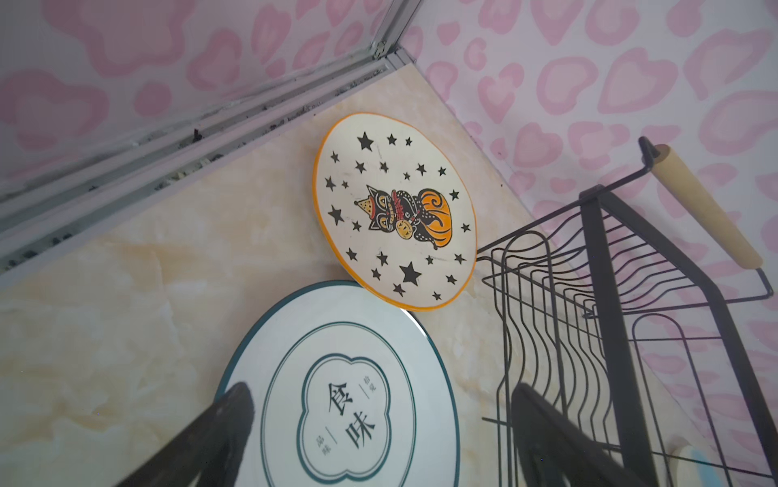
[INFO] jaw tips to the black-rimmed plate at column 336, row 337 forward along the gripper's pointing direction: 12.3 centimeters
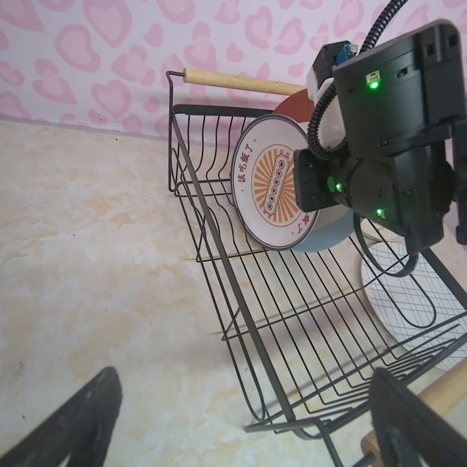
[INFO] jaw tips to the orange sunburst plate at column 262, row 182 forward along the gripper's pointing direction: 37.6 centimeters
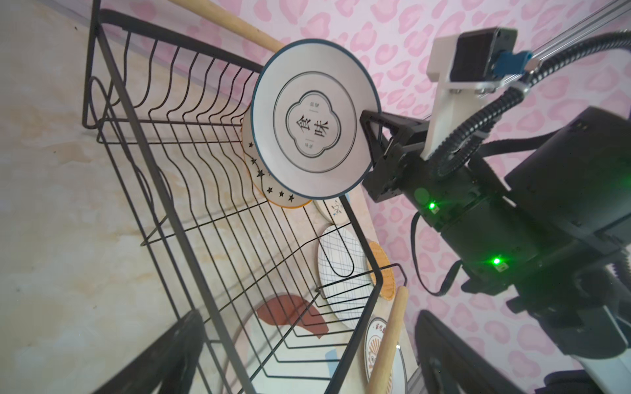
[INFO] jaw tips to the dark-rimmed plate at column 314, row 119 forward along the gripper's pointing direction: 27.0 centimeters
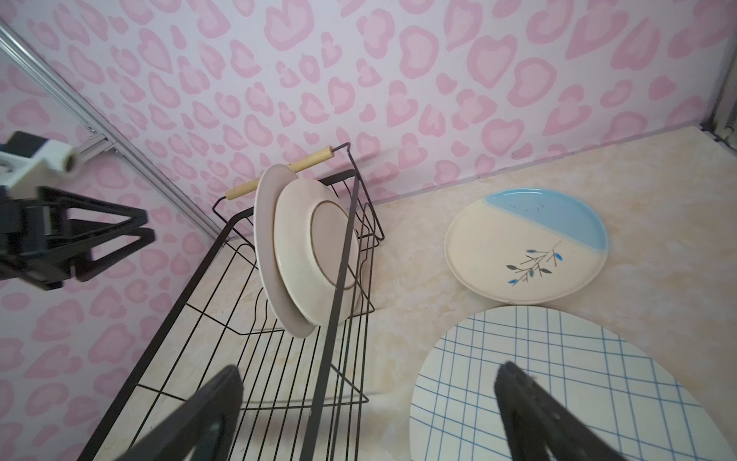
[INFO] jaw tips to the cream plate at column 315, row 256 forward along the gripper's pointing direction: 23.1 centimeters
